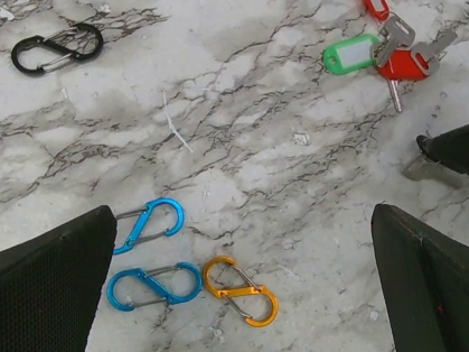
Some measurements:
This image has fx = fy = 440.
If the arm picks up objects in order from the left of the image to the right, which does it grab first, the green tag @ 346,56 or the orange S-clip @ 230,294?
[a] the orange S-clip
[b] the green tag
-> a
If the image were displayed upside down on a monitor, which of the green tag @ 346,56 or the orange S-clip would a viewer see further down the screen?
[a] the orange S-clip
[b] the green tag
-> b
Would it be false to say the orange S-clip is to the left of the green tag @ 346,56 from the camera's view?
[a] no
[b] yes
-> a
